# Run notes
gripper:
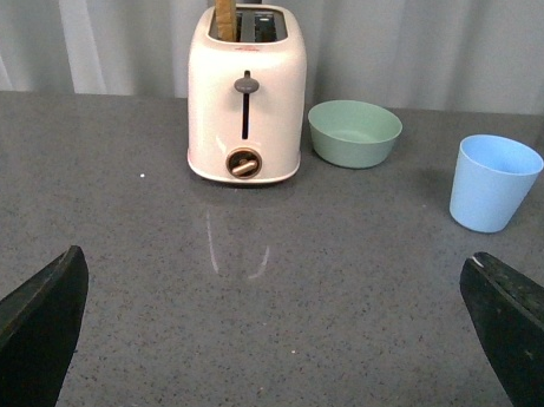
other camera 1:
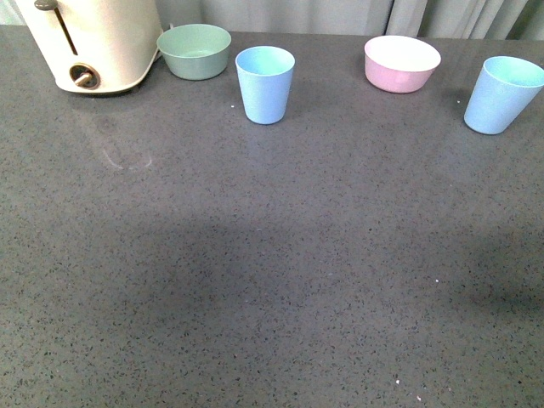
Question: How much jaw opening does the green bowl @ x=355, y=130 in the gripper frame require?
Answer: Roughly 4.5 inches.

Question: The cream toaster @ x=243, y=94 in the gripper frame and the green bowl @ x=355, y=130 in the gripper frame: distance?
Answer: Roughly 9.8 inches.

